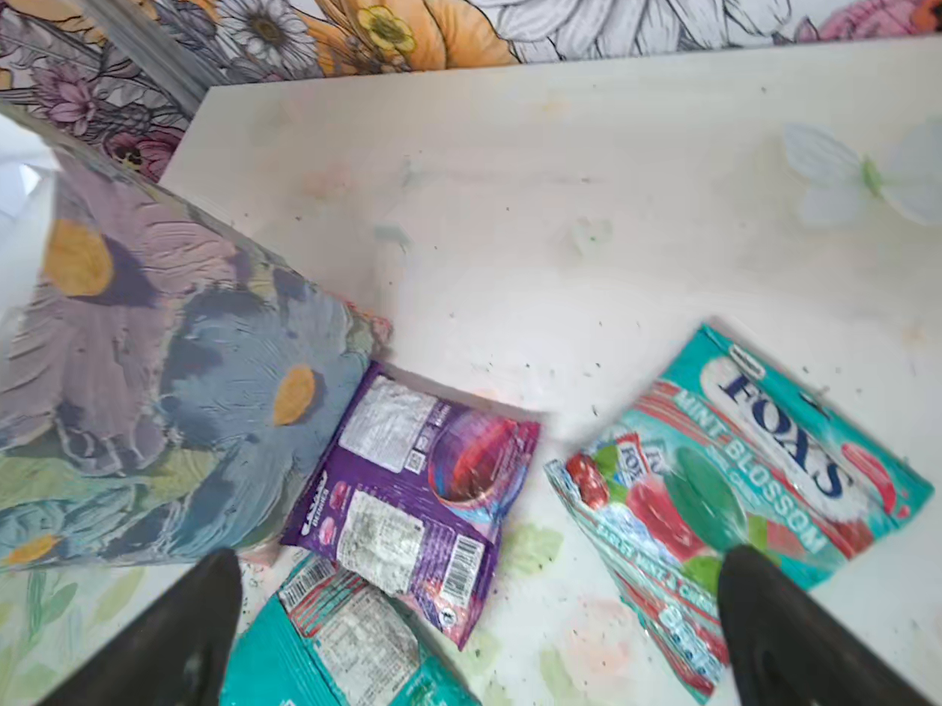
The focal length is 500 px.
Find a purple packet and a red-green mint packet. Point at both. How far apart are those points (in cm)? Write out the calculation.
Purple packet: pixel (421, 488), depth ≈ 33.6 cm
Red-green mint packet: pixel (747, 495), depth ≈ 27.0 cm
Offset across the image ≈ 18.3 cm
Depth offset = 33.6 - 27.0 = 6.6 cm
Straight-line distance = √(offset across the image² + depth offset²) = √(18.3² + 6.6²) = 19.5 cm
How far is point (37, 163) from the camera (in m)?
0.300
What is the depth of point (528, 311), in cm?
39.1
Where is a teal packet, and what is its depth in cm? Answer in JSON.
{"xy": [335, 653], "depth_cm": 31.4}
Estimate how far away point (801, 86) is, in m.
0.380
